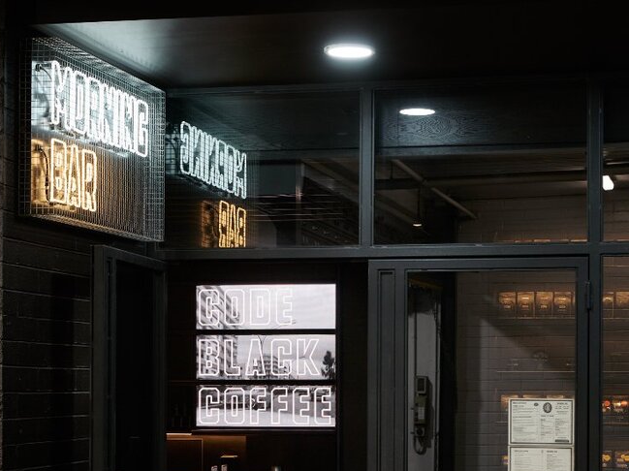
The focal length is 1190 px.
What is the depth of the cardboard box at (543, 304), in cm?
567.6
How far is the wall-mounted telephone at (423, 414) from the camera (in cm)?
578.5
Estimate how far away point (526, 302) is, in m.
5.691
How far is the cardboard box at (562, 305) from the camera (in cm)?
567.2
